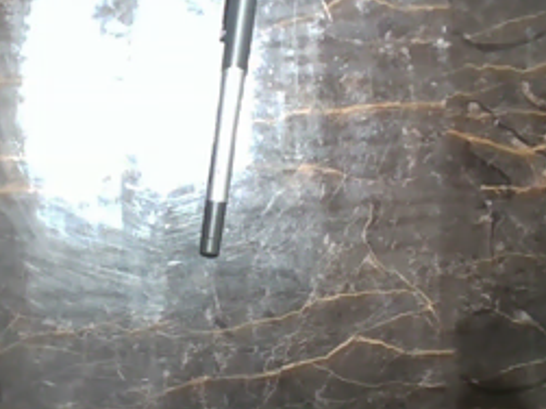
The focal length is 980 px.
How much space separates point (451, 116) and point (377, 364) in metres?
0.111

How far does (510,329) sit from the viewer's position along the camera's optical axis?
0.434 metres

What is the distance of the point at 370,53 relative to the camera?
43.3 cm

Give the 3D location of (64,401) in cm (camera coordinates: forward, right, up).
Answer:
(41.4, -9.0, -8.5)

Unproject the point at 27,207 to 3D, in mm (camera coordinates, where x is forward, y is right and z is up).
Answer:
(416, -106, -1)

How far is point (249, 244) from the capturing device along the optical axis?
425mm

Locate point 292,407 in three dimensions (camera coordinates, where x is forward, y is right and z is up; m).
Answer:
(0.424, 0.009, -0.088)

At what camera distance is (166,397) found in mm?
419

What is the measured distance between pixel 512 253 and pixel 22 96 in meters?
0.221

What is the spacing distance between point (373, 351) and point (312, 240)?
0.179ft

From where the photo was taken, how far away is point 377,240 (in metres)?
0.430

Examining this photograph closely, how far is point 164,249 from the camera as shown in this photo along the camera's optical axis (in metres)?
0.421

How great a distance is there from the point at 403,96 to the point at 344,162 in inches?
1.47

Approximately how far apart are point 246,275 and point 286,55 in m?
0.096

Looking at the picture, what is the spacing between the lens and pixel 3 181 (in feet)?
1.364

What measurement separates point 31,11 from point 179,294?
0.449 feet

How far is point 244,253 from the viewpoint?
1.392ft

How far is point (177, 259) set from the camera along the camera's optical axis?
42.2cm
